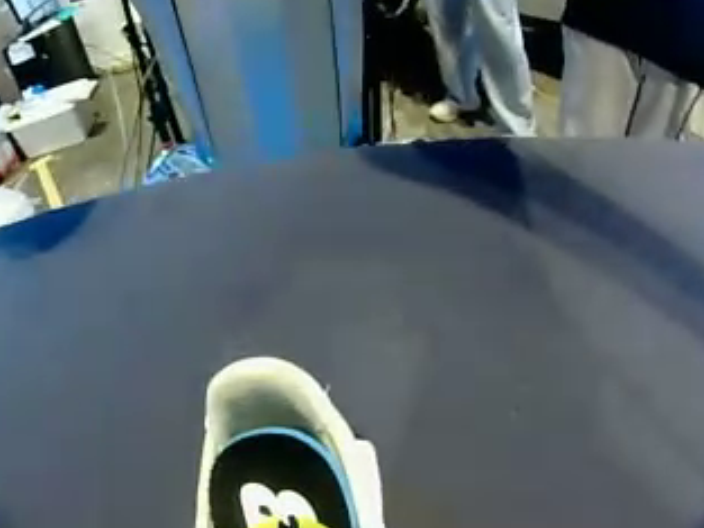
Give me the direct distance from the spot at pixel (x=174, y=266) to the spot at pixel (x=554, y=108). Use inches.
85.5 inches
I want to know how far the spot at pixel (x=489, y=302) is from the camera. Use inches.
13.5 inches
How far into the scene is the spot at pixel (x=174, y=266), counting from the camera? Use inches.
14.7 inches
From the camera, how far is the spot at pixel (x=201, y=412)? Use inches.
11.2 inches
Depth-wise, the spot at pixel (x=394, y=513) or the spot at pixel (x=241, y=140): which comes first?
the spot at pixel (x=394, y=513)
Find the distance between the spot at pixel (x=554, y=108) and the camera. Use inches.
81.3 inches
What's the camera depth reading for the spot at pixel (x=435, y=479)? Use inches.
10.1 inches
